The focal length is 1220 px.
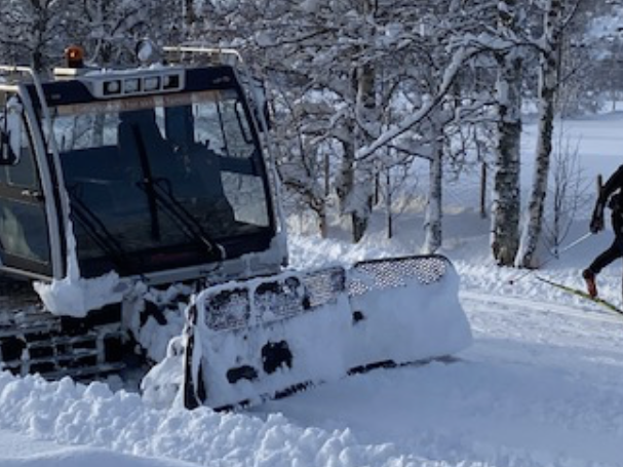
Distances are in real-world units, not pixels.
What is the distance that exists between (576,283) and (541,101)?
4.34m

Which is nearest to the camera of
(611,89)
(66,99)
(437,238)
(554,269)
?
(66,99)

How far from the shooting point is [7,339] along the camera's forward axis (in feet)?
29.4

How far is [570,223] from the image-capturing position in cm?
2130

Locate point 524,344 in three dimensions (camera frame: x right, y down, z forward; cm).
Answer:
(177, 91, 1036)

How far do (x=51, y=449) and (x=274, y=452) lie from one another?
3.68 ft

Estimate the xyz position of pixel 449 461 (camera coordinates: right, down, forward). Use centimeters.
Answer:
(78, 129, 714)

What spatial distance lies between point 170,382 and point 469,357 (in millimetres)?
2769

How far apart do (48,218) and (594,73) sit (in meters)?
55.9

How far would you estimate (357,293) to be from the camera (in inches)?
357

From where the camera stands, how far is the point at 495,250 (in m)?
18.8

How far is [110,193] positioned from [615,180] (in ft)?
17.6

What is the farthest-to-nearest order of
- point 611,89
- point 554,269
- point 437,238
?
1. point 611,89
2. point 437,238
3. point 554,269

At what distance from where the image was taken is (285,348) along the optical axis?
27.7ft

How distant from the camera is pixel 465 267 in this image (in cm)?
1513

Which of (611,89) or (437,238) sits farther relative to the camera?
(611,89)

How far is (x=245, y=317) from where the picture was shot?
8.24 meters

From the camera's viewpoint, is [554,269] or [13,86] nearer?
[13,86]

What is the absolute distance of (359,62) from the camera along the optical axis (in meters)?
18.5

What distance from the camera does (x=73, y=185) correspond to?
9.04m

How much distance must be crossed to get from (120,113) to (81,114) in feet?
1.03

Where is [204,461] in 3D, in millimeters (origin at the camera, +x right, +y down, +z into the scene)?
(-539, 1143, 6225)
